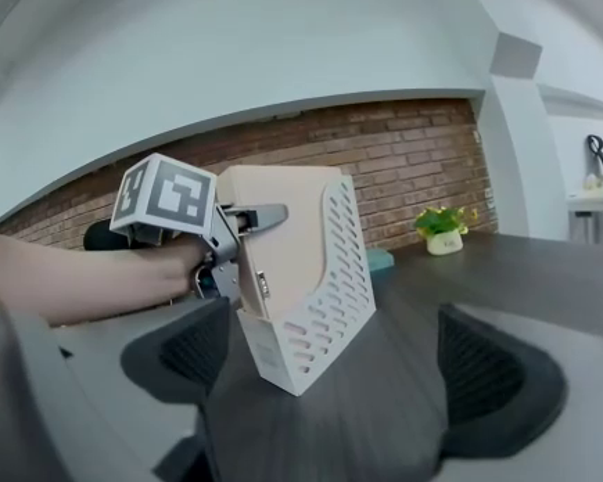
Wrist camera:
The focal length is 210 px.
1. Compared with point (x=420, y=371), is point (x=333, y=287) closer to the camera?
[A] Yes [B] No
B
2. From the camera's point of view, which is nearer: point (x=258, y=111) or point (x=376, y=367)?
[A] point (x=376, y=367) [B] point (x=258, y=111)
A
3. For this image, determine the depth of point (x=459, y=119).
[A] 48.7 centimetres [B] 76.6 centimetres
B
